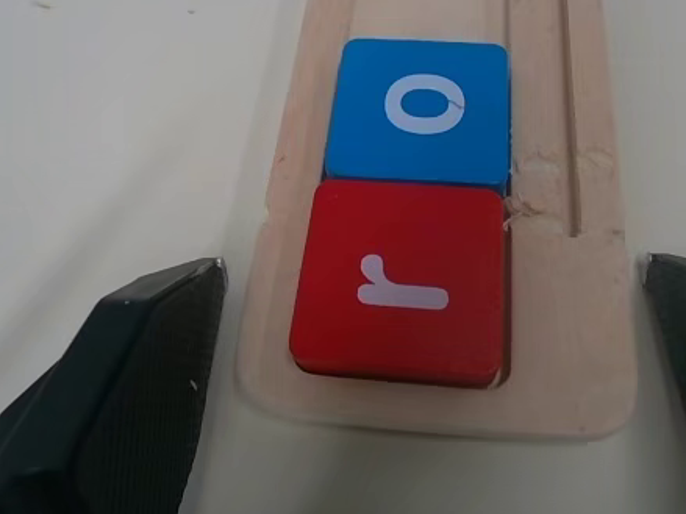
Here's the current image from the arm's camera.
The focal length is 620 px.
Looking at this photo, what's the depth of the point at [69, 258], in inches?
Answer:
Roughly 4.6 in.
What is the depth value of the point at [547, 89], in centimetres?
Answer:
Around 11.0 cm.
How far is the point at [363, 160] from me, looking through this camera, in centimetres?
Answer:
I'd estimate 9.6 cm.
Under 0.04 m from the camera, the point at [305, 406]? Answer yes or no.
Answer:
No
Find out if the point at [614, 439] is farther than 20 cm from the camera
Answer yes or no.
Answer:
No
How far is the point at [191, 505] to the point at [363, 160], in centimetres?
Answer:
roughly 5.7 cm
